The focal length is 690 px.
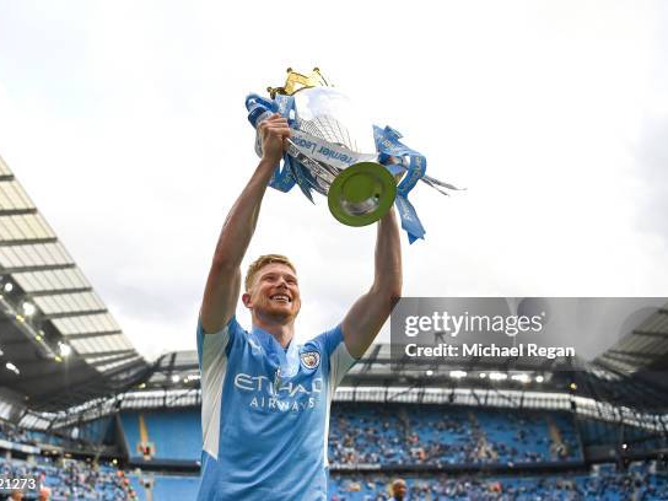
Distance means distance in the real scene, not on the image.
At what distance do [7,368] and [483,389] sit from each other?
103 ft

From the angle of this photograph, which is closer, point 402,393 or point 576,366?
point 576,366

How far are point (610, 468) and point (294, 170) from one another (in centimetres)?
4795

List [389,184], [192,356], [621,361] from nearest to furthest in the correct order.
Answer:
[389,184], [621,361], [192,356]

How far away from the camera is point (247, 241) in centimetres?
237

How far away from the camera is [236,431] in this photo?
2.42 meters

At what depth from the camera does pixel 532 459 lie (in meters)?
46.9

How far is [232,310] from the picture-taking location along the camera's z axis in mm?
2461

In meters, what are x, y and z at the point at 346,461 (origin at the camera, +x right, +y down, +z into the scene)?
(0.86, 14.05, 46.40)

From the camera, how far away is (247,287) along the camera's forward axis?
2891mm

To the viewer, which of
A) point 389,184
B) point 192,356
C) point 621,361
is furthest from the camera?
point 192,356

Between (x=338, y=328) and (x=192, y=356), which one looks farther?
(x=192, y=356)

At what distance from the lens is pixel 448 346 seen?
42.2m

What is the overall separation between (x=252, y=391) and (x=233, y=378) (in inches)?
3.3

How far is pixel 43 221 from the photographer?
90.8ft

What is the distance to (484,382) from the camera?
4789 centimetres

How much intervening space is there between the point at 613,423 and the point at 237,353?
1875 inches

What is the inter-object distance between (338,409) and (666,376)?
22848 mm

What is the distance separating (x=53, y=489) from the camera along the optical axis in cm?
3692

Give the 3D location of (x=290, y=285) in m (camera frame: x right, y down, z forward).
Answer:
(-0.17, 0.14, 2.71)

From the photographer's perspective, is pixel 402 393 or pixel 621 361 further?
pixel 402 393

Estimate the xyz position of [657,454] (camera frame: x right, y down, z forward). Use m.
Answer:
(19.38, 12.24, 41.94)

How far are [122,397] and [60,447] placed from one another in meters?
5.28
